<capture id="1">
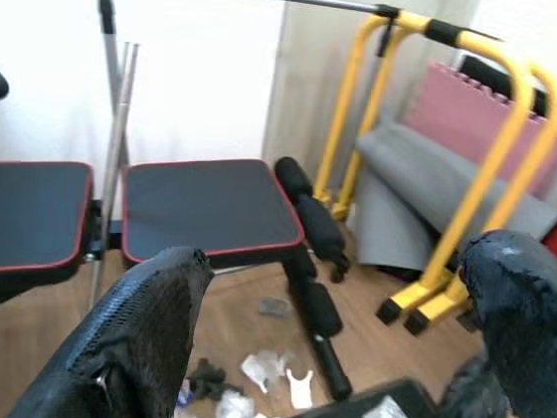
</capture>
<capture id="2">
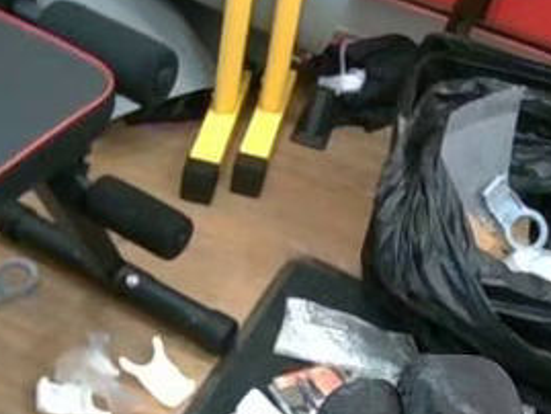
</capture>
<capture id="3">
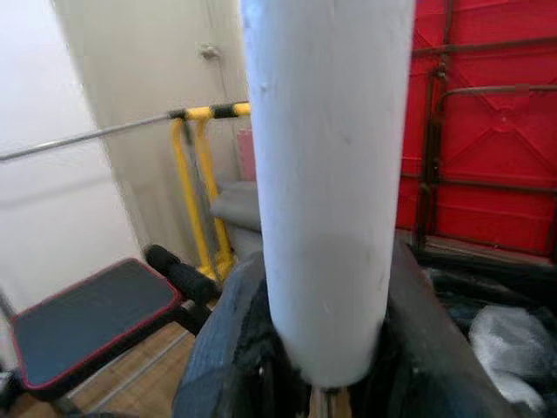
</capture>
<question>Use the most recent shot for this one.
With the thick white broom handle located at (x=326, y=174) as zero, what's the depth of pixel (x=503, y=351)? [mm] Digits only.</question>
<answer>735</answer>
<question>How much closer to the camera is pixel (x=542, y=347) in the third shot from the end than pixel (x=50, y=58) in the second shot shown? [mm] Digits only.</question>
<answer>643</answer>
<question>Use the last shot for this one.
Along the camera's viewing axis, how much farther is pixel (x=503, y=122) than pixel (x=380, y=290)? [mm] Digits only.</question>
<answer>898</answer>
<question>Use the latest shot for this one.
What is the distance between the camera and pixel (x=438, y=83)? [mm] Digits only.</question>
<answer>1014</answer>
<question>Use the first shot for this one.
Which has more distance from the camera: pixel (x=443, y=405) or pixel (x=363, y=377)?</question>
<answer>pixel (x=363, y=377)</answer>
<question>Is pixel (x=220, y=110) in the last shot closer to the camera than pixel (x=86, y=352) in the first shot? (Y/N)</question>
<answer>N</answer>
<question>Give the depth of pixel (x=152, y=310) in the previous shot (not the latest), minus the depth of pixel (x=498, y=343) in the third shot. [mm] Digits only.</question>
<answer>244</answer>
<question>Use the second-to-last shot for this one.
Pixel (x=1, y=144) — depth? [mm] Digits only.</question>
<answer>623</answer>
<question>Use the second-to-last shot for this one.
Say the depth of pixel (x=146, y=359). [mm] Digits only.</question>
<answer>1018</answer>
